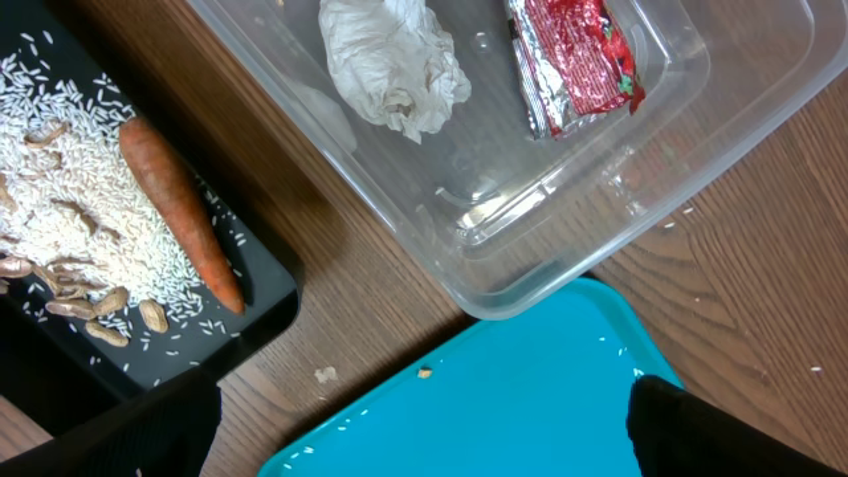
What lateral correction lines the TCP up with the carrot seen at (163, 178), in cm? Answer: 14.4 to the left
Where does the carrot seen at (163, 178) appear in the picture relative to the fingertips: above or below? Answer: above
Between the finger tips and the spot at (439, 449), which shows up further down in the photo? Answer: the spot at (439, 449)
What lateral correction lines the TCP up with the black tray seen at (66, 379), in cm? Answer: 23.8 to the left
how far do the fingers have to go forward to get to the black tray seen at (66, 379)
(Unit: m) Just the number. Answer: 0.141
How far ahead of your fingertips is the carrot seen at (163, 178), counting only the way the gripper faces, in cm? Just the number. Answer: 15.5
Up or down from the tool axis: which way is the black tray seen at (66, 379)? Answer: down
